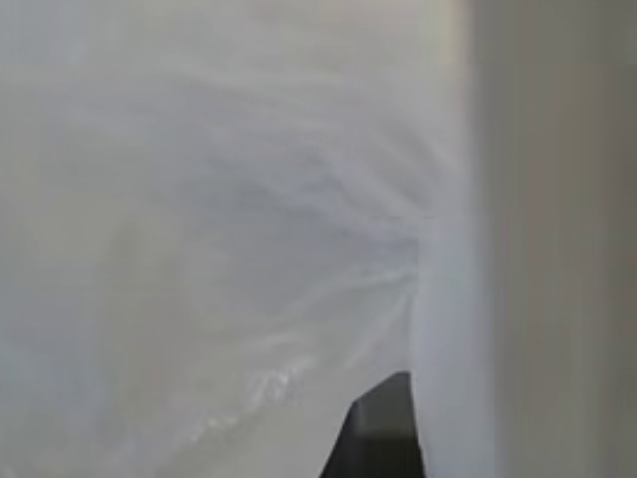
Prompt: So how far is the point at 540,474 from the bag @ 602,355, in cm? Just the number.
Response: 0.9

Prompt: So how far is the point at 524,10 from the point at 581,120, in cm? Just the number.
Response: 0.8

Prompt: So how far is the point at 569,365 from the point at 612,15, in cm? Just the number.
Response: 2.2

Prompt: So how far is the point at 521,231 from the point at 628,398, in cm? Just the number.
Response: 1.3

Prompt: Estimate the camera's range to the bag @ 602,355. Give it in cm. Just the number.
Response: 6.0

